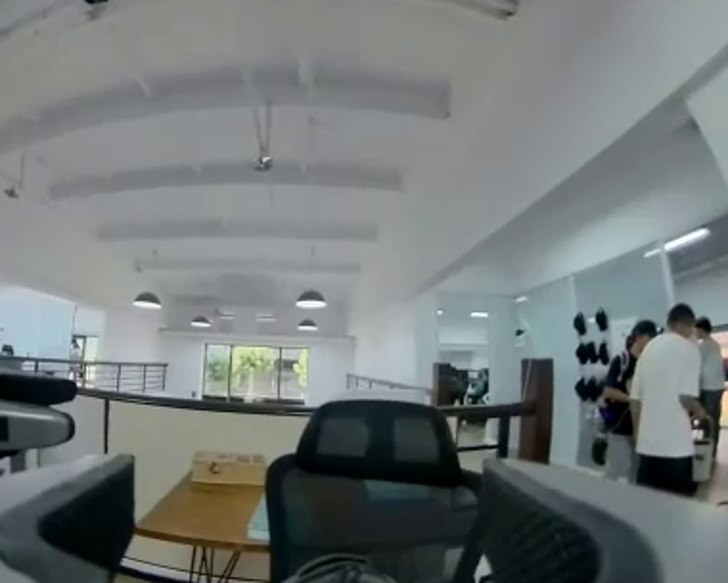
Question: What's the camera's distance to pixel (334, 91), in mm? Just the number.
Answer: 2406

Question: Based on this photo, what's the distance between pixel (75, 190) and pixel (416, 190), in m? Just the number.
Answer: 4.947

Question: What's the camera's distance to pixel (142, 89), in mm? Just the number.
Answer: 1905

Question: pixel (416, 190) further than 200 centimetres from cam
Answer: yes

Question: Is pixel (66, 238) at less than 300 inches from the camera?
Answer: yes

